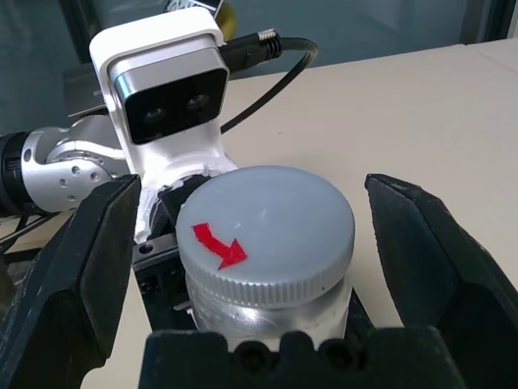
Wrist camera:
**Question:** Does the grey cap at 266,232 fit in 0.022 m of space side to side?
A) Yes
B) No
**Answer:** B

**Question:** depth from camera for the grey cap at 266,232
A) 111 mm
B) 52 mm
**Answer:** A

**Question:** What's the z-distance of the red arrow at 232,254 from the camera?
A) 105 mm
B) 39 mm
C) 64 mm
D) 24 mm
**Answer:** A

